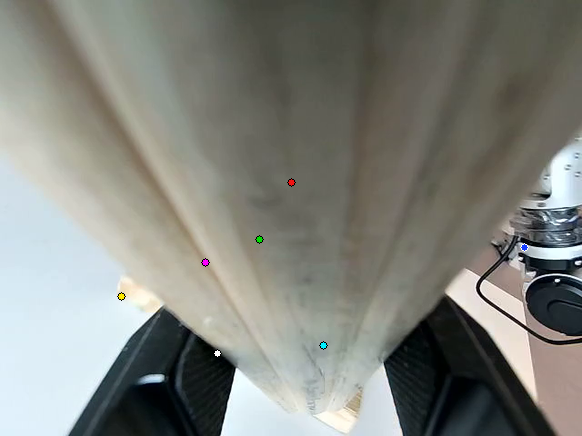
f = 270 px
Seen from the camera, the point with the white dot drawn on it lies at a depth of 7 cm.
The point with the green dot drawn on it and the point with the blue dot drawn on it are 38 cm apart.
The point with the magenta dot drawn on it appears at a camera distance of 5 cm.
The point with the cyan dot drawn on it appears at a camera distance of 6 cm.
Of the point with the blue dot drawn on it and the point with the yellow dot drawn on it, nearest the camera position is the point with the yellow dot drawn on it.
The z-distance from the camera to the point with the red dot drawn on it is 4 cm.
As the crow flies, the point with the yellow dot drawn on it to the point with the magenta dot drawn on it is 26 cm.
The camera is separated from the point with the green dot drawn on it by 5 cm.
